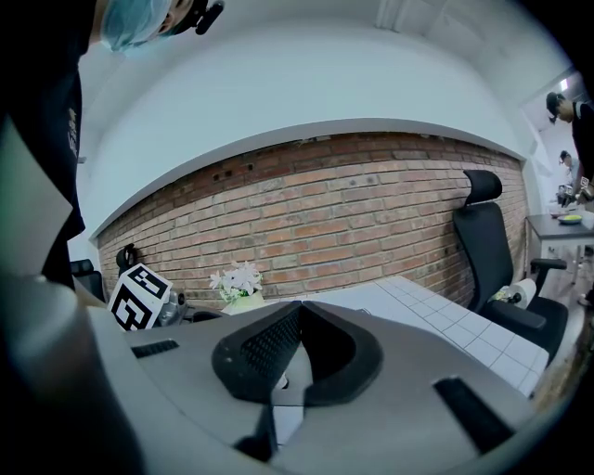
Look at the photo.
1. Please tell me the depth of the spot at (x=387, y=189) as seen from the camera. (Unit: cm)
56.9 centimetres, roughly.
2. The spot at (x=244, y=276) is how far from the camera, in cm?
Estimated at 46.1 centimetres.
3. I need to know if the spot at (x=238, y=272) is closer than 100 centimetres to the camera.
Yes
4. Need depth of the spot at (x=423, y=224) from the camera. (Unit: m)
Approximately 0.553 metres.
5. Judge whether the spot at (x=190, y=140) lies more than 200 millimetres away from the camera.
Yes
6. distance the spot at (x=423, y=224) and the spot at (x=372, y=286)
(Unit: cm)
Just about 39.7 centimetres.
